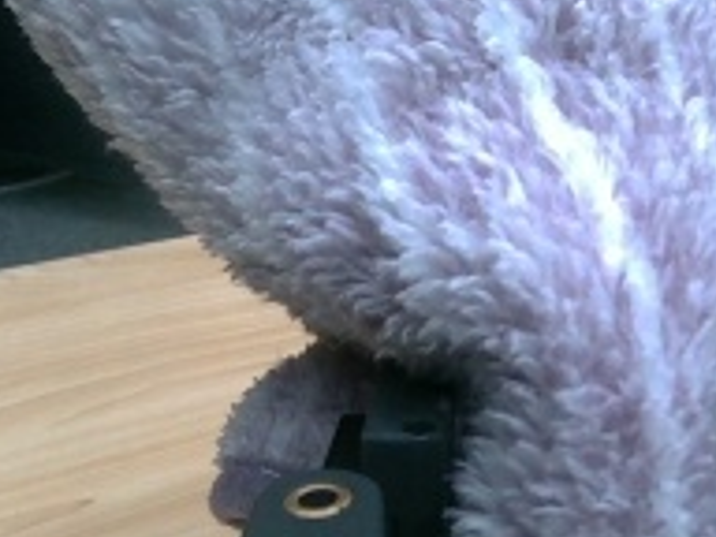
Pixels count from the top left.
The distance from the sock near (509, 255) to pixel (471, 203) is 0.6 cm.
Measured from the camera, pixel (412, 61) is 8.3 cm away.
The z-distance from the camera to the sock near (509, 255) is 7.6 cm.
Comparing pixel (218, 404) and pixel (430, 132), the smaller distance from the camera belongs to pixel (430, 132).
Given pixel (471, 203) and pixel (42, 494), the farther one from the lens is pixel (42, 494).
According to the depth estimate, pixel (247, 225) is 8.7 cm from the camera.
